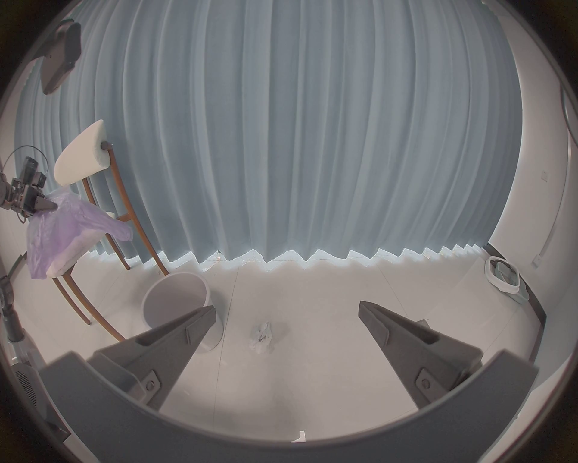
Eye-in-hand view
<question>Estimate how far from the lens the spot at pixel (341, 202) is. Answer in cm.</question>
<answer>66.9</answer>
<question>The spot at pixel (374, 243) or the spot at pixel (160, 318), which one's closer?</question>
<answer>spot at pixel (160, 318)</answer>
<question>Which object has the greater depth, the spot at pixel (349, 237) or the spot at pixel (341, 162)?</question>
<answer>spot at pixel (349, 237)</answer>
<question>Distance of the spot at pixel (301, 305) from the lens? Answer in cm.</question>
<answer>61.6</answer>
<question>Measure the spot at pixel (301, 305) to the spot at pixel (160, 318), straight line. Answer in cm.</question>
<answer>52.8</answer>
